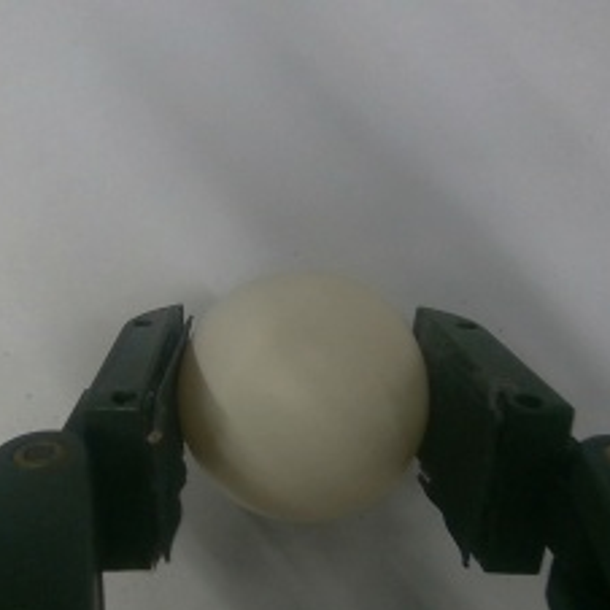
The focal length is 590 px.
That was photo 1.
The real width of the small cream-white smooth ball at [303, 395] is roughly 3.3 cm.
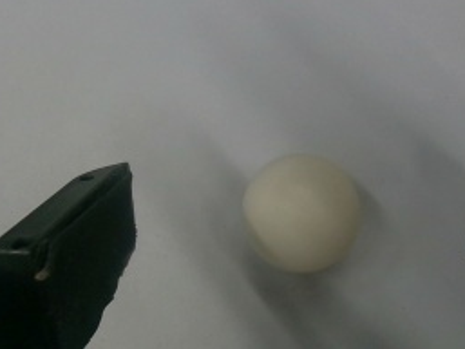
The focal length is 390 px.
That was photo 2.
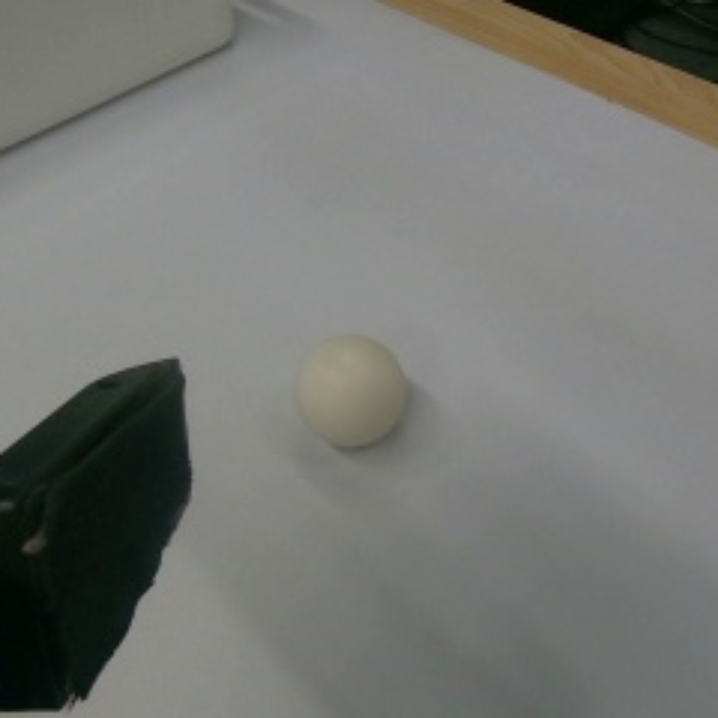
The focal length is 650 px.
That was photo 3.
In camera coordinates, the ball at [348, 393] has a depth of 21.9 cm.
